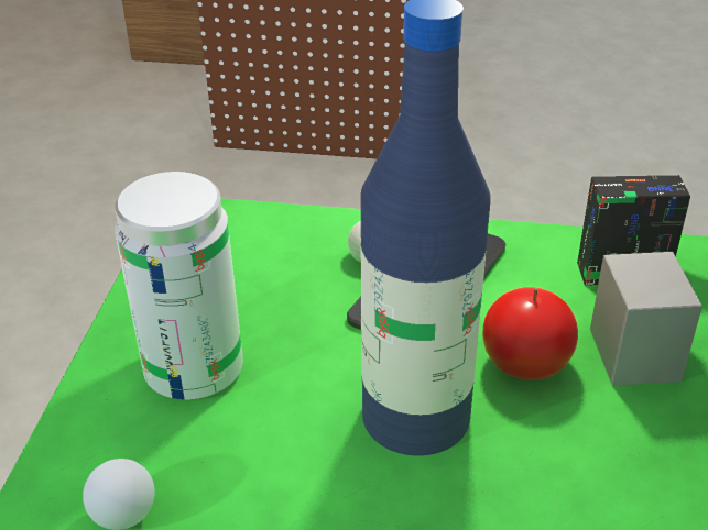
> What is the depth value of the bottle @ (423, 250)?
around 21.4 inches
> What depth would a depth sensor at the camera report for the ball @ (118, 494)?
around 22.9 inches
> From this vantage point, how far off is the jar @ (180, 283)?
around 24.4 inches
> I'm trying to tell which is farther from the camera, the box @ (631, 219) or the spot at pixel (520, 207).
the spot at pixel (520, 207)
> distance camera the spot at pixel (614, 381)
around 27.3 inches
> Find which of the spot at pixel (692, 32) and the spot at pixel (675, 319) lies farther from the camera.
the spot at pixel (692, 32)
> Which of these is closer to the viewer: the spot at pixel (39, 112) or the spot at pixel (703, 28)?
the spot at pixel (39, 112)
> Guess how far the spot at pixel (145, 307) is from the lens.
around 25.1 inches
